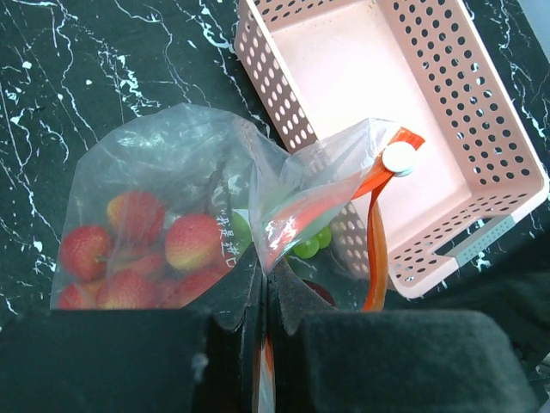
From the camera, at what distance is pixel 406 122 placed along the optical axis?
386mm

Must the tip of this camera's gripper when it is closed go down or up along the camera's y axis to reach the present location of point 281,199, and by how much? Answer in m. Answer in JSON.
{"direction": "up", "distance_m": 0.023}

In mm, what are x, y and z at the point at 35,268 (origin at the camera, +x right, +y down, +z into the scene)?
(-188, 48, 268)

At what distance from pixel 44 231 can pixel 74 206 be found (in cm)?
3.0

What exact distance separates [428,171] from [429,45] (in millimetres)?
138

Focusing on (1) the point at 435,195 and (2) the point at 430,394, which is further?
(1) the point at 435,195

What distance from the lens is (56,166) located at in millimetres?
280

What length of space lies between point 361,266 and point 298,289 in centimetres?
23.8

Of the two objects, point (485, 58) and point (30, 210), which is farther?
point (485, 58)

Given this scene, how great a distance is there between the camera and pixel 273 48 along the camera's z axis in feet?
0.844

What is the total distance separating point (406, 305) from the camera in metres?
0.363

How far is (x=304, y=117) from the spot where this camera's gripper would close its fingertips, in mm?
150

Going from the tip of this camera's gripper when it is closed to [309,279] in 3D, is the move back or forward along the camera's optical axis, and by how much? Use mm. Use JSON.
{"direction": "forward", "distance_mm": 186}

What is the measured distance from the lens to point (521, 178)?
1.131 feet

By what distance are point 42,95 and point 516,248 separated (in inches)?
21.42

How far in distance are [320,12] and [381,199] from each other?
214 millimetres

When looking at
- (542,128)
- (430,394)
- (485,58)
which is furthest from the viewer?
(542,128)

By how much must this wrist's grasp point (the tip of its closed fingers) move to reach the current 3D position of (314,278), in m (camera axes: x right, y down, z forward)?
(0.047, 0.050, 0.187)

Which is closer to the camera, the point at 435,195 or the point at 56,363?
the point at 56,363

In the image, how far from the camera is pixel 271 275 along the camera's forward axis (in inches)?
4.14

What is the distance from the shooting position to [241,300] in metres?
0.084

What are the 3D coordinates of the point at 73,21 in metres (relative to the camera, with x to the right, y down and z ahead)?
(-0.174, -0.167, 0.296)

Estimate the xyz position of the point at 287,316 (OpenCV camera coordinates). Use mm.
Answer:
(4, 23, 72)

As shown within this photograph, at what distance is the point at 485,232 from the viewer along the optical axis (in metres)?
0.301

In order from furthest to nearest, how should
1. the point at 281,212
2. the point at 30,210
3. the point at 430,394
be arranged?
1. the point at 30,210
2. the point at 281,212
3. the point at 430,394

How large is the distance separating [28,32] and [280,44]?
22.8 cm

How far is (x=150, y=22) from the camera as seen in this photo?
31.6 centimetres
